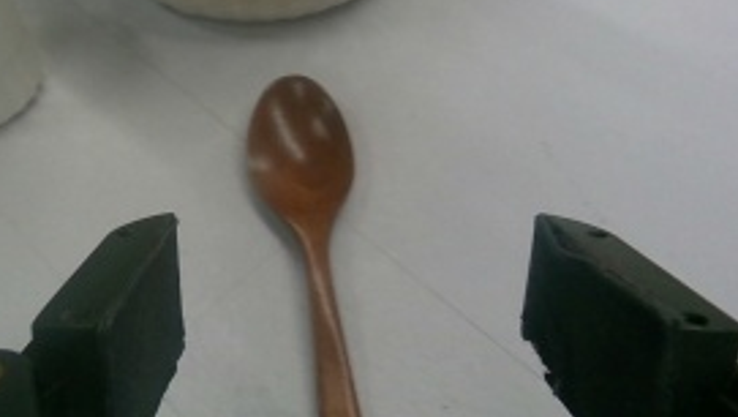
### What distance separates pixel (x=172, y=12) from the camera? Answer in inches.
Approximately 11.3 in.

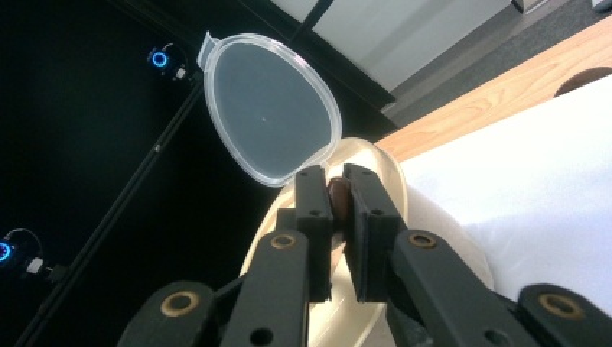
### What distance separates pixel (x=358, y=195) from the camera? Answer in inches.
Approximately 3.5 in.

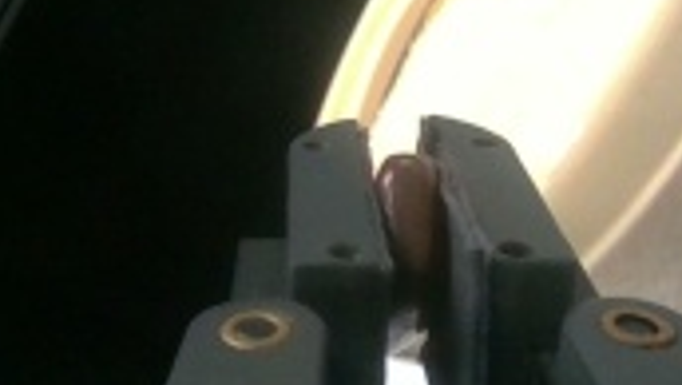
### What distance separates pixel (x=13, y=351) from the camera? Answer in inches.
Approximately 45.7 in.

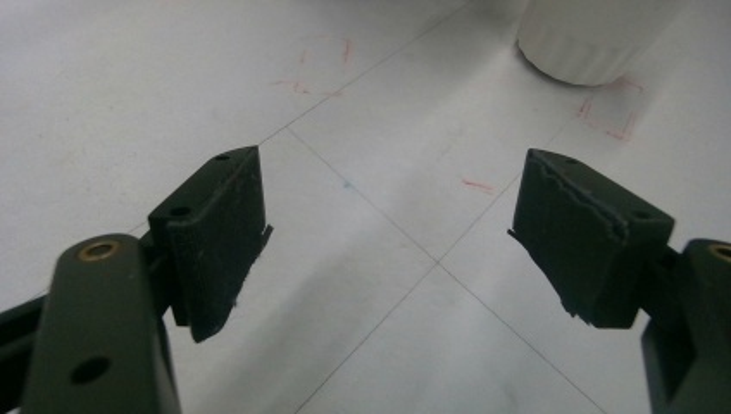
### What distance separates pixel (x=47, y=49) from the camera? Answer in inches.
Approximately 7.4 in.

